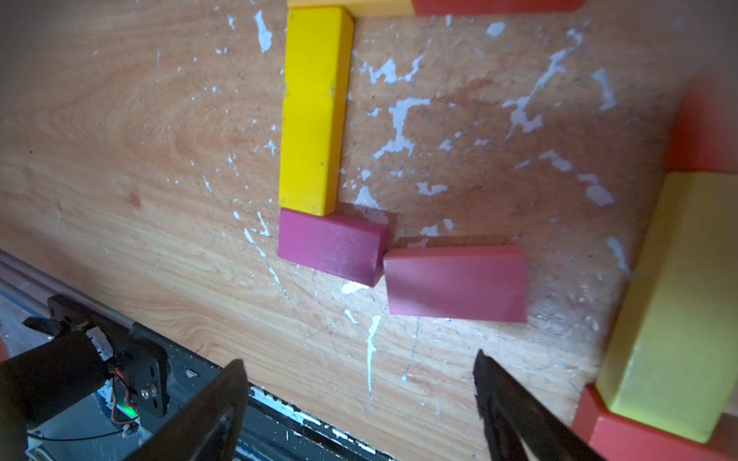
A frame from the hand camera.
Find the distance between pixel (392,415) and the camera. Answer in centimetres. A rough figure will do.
Approximately 16 cm.
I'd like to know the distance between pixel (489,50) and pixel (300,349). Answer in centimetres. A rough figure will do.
Approximately 19 cm.
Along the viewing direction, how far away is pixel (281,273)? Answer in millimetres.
Approximately 173 mm.
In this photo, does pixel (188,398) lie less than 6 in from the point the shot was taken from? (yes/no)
No.
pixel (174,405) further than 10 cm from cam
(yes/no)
Yes.
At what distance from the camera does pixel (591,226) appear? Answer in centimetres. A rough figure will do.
Approximately 11 cm.
